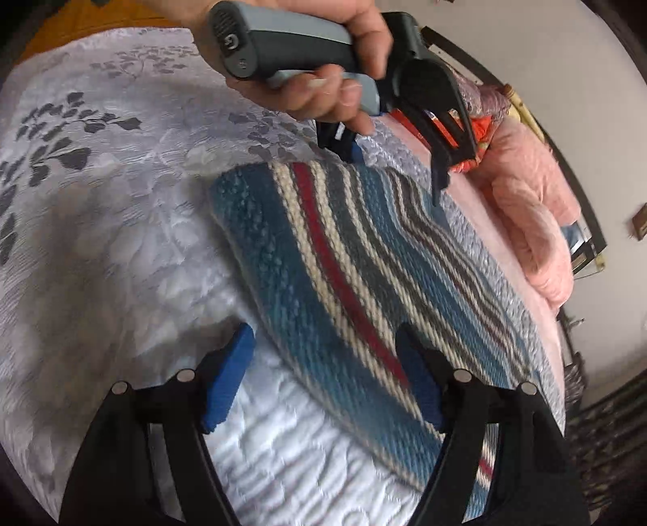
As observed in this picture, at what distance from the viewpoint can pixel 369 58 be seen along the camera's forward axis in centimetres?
11.2

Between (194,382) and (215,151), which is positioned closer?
(194,382)

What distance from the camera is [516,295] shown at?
354 millimetres

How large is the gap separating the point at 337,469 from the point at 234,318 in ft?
0.305

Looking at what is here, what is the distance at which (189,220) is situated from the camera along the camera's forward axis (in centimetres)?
12.4

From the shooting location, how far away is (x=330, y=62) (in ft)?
0.370

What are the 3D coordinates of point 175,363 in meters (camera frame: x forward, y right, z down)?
(0.086, -0.065, 0.042)

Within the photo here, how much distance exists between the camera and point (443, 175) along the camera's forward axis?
193 millimetres

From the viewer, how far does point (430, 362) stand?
0.081m

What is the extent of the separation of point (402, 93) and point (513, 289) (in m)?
0.388

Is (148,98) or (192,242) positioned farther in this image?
(148,98)

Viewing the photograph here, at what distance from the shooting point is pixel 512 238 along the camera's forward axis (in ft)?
2.019

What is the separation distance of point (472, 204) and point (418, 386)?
0.507 meters

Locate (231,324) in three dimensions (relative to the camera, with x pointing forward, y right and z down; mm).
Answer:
(110, -46, 28)

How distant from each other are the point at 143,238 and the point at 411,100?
20.5 cm

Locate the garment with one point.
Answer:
[332,251]

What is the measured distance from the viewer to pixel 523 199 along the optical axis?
571mm

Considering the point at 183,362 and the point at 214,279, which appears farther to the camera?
the point at 214,279
